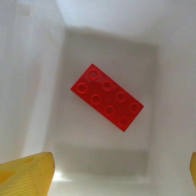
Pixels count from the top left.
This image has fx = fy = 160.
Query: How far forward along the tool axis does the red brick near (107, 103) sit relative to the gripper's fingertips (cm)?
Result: 6.2 cm
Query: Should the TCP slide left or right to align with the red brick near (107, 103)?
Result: left
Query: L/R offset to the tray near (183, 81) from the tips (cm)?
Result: right by 4.6 cm
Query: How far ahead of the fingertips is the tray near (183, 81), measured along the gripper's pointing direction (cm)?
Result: 4.7 cm
